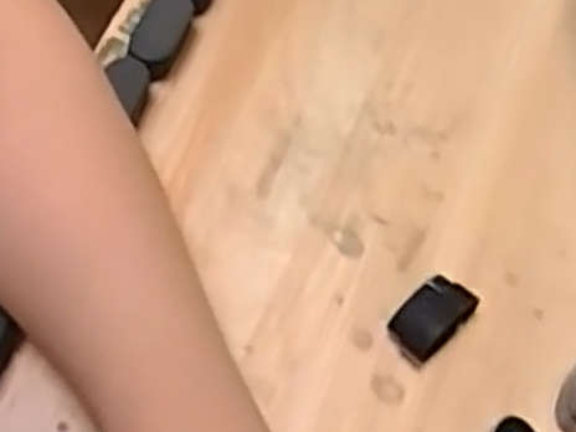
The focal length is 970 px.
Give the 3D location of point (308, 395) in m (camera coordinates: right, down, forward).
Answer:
(0.007, 0.066, 0.359)

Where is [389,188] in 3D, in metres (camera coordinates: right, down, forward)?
(0.042, -0.012, 0.402)

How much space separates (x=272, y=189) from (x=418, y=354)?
0.09 m

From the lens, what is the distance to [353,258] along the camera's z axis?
38.5 cm

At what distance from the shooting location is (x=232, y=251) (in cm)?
38.3

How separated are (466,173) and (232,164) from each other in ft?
0.33

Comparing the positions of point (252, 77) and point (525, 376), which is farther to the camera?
point (252, 77)

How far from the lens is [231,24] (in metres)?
0.43

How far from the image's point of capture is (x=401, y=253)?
15.37 inches

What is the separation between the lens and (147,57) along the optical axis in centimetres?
39.3

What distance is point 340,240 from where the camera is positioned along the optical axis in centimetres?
38.8

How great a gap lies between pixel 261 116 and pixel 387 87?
59mm

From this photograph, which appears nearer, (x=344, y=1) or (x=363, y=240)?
(x=363, y=240)

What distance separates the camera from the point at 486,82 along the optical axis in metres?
0.43

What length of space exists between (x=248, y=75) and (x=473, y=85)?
10.0 cm

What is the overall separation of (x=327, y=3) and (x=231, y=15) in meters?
0.04

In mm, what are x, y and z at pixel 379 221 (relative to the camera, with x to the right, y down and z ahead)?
(37, 2, 394)

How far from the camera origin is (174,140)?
0.40m

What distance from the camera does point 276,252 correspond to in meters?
0.39

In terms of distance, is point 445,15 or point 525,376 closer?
point 525,376

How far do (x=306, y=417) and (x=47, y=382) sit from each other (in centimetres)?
9.4
